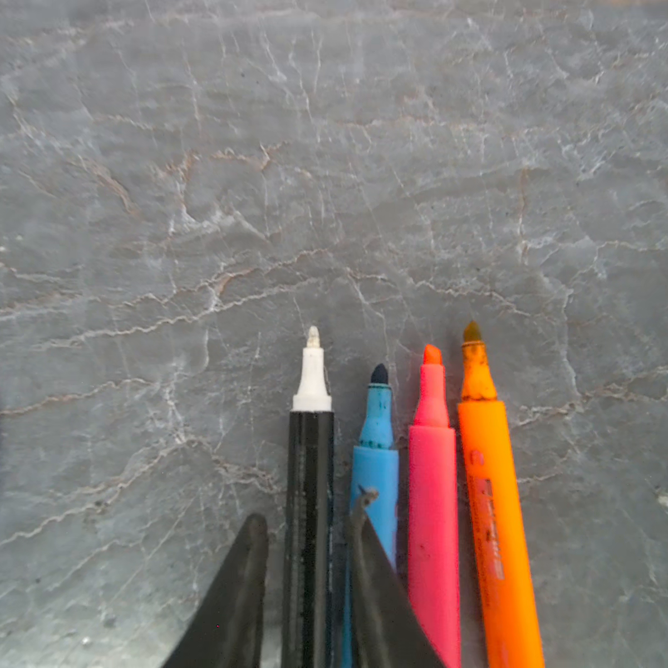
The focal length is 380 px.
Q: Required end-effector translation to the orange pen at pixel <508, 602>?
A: 2.4 in right / 1.2 in down / 0.1 in forward
